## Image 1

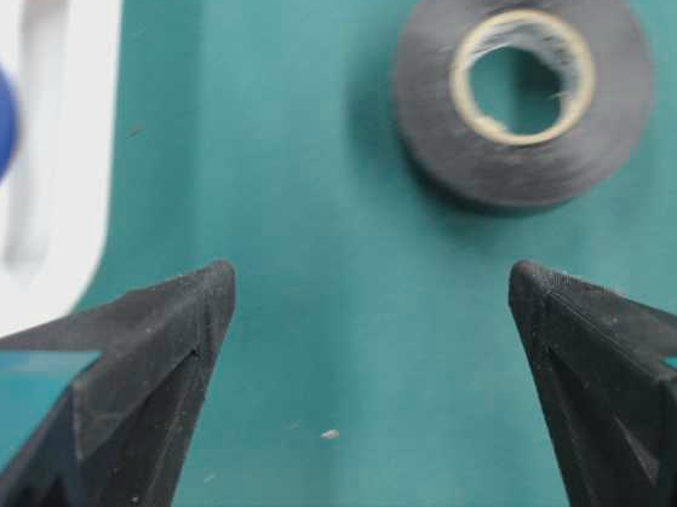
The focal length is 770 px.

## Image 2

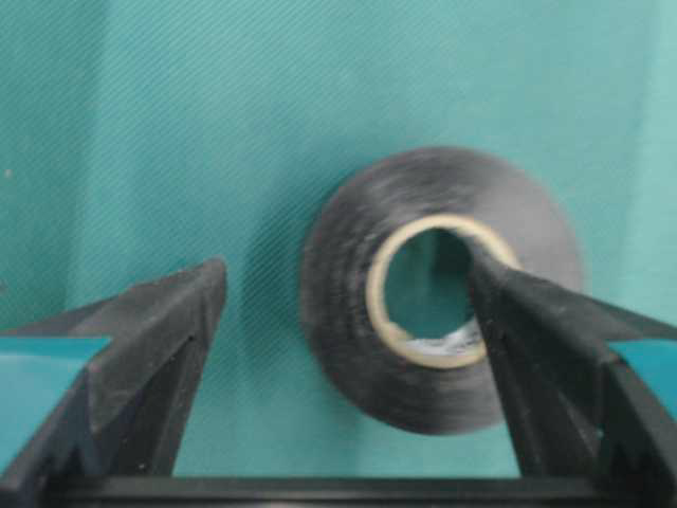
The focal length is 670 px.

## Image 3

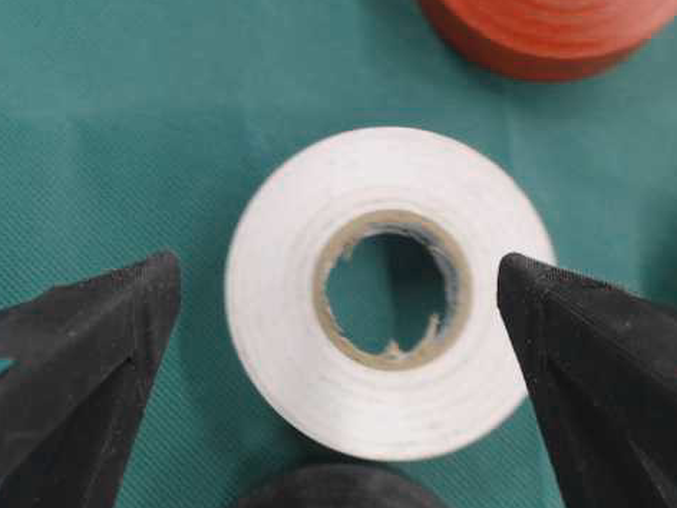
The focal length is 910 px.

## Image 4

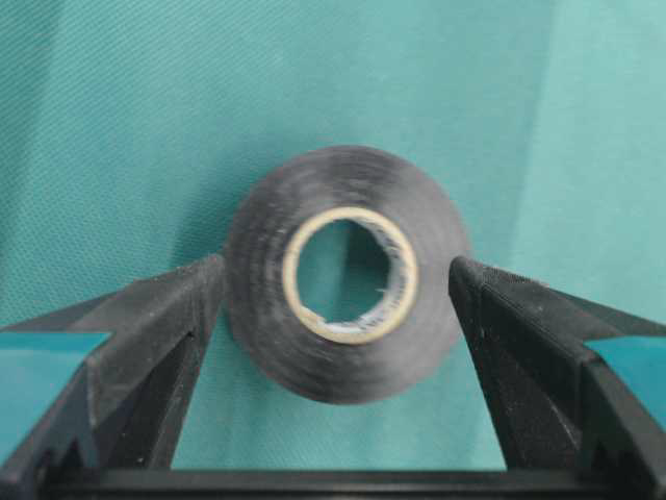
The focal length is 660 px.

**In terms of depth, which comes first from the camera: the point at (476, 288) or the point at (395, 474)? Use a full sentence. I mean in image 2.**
Checking the point at (476, 288) against the point at (395, 474), the one with less depth is the point at (476, 288).

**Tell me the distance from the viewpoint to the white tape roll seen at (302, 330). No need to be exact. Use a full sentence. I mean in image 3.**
The distance between the camera and the white tape roll seen at (302, 330) comes out to 206 millimetres.

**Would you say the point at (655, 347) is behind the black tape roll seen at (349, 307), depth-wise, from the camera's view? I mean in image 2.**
No

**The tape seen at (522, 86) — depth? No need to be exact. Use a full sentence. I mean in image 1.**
The tape seen at (522, 86) has a depth from the camera of 224 millimetres.

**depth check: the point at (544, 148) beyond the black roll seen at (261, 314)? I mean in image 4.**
Yes

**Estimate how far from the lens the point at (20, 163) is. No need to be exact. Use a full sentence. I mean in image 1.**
Looking through the camera, the point at (20, 163) is about 223 millimetres away.

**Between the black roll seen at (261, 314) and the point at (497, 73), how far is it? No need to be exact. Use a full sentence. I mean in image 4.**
distance from the point at (497, 73) to the black roll seen at (261, 314) is roughly 105 millimetres

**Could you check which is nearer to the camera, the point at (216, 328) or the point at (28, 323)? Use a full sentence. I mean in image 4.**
Out of the point at (216, 328) and the point at (28, 323), closest to the camera is the point at (28, 323).

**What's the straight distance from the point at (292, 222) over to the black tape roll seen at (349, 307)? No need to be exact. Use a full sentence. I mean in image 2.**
The straight-line distance between the point at (292, 222) and the black tape roll seen at (349, 307) is 29 millimetres.

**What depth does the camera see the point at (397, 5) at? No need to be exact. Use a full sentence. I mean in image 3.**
Along the camera's viewing axis, the point at (397, 5) is 237 millimetres out.

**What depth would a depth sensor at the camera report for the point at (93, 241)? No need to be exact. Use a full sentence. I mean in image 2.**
The distance from the camera to the point at (93, 241) is 170 millimetres.

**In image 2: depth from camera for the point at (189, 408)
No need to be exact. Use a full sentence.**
The point at (189, 408) is at a depth of 144 millimetres.

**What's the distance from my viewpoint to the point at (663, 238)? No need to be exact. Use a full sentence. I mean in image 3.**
The range from the camera to the point at (663, 238) is 231 millimetres.

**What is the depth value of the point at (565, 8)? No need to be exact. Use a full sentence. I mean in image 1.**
The z-distance from the camera to the point at (565, 8) is 208 millimetres.

